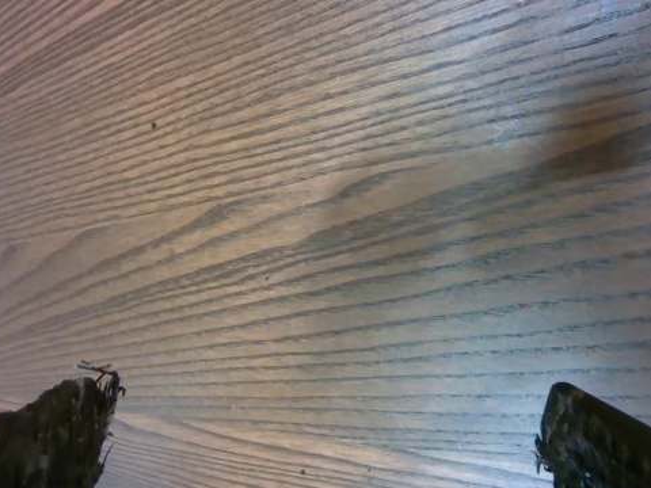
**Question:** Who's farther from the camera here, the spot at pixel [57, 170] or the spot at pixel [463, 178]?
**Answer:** The spot at pixel [57, 170].

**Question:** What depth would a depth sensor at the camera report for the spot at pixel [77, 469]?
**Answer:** 8.3 centimetres.

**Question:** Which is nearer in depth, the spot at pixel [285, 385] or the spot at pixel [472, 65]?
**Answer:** The spot at pixel [472, 65].

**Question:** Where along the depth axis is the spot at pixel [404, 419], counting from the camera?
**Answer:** 18.8 centimetres.

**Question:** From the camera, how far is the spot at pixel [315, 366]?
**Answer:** 20.1 centimetres.

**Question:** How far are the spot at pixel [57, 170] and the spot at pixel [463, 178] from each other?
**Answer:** 21.6 centimetres.

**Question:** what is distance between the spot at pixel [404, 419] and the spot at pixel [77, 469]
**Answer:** 13.6 centimetres.

